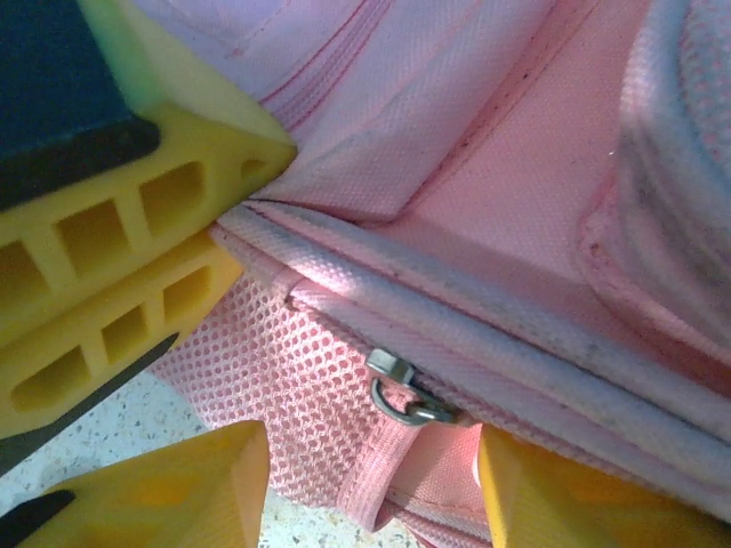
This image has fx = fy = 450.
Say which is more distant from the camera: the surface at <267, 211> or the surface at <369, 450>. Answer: The surface at <369, 450>.
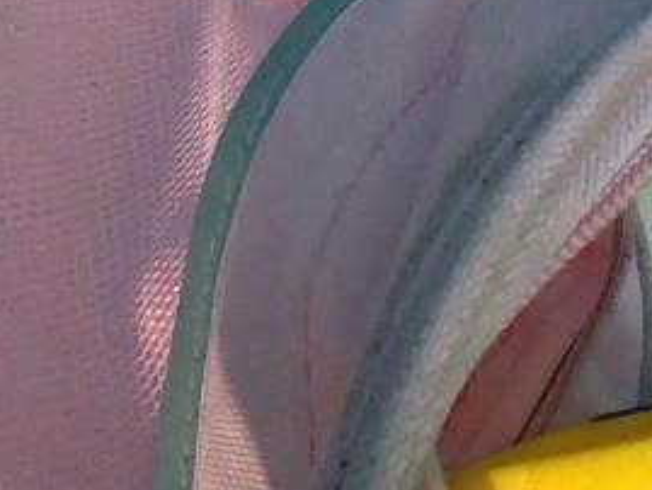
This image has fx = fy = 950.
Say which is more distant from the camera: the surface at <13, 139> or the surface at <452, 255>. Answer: The surface at <13, 139>.
